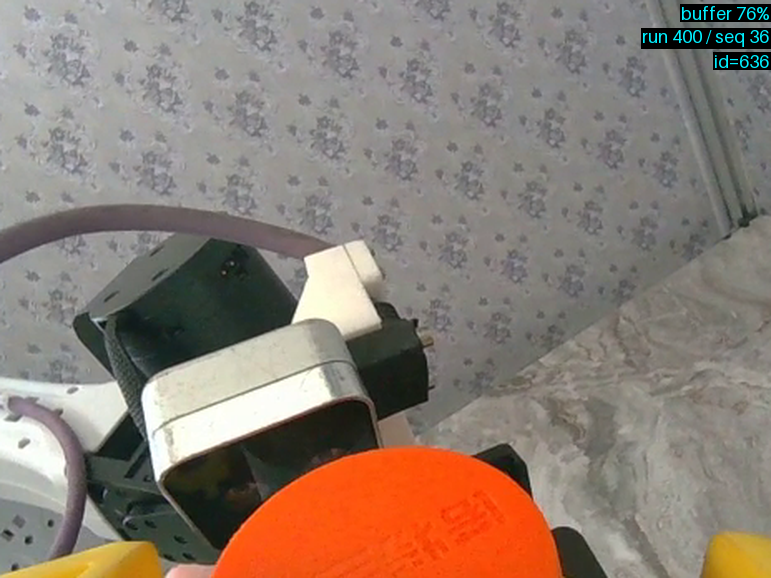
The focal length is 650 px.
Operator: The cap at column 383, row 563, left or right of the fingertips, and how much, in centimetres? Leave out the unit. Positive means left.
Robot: 0.7
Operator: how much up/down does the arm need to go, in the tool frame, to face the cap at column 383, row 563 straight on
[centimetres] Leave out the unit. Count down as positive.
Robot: -0.6
